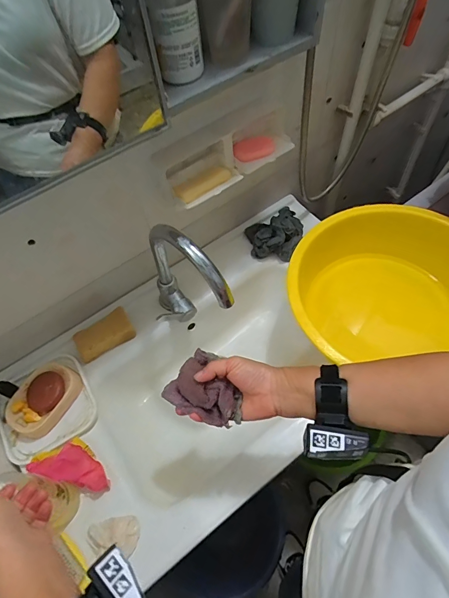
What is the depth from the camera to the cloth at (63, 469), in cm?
60.1
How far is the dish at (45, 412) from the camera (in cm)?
66.1
